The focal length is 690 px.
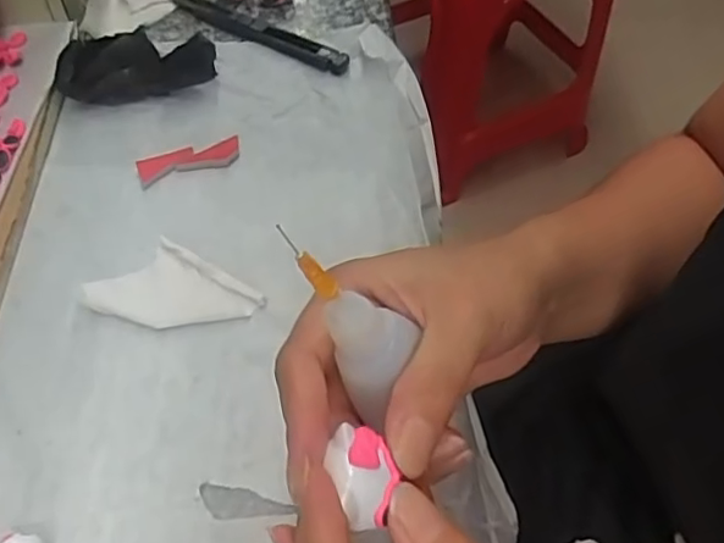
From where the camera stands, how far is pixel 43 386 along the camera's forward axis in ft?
0.997

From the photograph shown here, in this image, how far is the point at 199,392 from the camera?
30.6 centimetres

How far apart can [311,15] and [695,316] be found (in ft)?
1.050

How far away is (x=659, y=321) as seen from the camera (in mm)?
273

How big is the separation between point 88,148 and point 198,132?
6.5 centimetres

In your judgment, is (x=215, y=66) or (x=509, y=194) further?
(x=509, y=194)

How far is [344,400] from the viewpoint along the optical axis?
0.220 metres

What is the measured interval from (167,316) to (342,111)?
0.552 ft

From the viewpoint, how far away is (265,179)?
37.9 cm

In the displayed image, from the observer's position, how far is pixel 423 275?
231 mm

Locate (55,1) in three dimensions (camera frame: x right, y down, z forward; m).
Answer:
(-0.188, -0.165, 0.400)

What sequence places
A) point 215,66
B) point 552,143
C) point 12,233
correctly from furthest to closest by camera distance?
point 552,143, point 215,66, point 12,233

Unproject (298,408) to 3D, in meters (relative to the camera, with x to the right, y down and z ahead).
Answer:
(-0.018, 0.038, 0.196)

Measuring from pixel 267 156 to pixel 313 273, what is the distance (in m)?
0.221

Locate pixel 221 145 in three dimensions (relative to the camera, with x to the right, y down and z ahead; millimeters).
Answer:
(-79, -71, 381)

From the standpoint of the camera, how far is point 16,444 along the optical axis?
28.9cm

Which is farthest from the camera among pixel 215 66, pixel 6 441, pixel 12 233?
pixel 215 66

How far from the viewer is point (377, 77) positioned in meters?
0.427

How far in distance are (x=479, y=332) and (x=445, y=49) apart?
37.49 inches

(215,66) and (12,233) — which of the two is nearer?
(12,233)

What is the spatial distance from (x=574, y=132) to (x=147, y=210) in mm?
1272

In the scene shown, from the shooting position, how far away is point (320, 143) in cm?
39.7

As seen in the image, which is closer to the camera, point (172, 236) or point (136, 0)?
point (172, 236)
